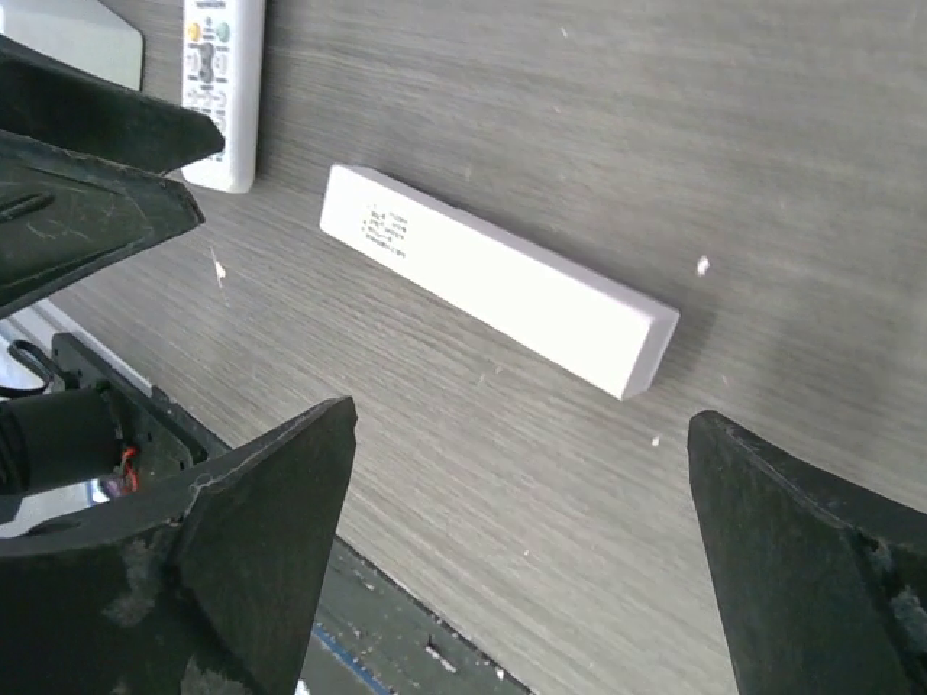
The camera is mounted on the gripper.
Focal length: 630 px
<question>Width across the narrow white bar, please. (Unit: mm)</question>
<answer>32</answer>
<question>i need the depth for the narrow white bar
(Unit: mm)</question>
<answer>202</answer>
<question>Say the depth of the remote control. (Unit: mm)</question>
<answer>291</answer>
